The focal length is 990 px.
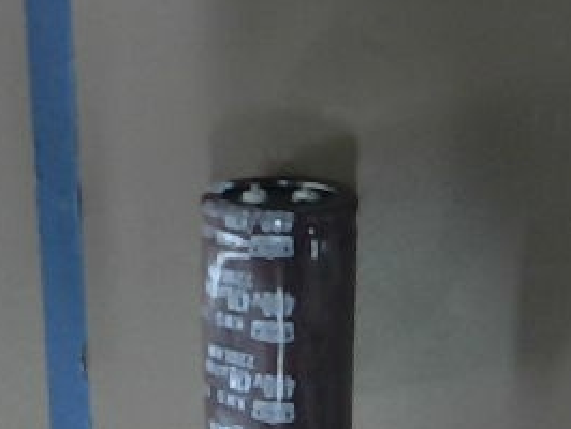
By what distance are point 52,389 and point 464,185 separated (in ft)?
0.34

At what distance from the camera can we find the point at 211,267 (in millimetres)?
186

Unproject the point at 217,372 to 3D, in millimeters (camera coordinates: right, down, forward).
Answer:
(-13, 31, 192)

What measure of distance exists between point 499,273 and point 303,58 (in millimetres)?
59

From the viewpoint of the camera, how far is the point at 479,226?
0.20 metres

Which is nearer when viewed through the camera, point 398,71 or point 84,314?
point 398,71

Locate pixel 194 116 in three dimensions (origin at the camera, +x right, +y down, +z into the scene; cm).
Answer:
(-1.9, -2.0, 20.2)

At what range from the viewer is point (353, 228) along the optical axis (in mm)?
189

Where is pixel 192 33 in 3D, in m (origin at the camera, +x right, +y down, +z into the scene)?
(-0.019, -0.036, 0.198)

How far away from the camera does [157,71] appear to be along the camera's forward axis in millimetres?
201

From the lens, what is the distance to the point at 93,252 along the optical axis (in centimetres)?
21.3

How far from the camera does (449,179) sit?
20.1 centimetres

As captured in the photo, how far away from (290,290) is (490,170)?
4.9cm

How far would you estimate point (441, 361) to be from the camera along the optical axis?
0.693ft

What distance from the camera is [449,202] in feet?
0.66

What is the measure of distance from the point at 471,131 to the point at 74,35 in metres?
0.08

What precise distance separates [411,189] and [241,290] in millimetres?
43

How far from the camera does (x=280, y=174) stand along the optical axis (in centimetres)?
20.4

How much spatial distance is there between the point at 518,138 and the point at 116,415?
0.348ft

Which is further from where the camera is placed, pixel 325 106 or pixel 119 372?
pixel 119 372
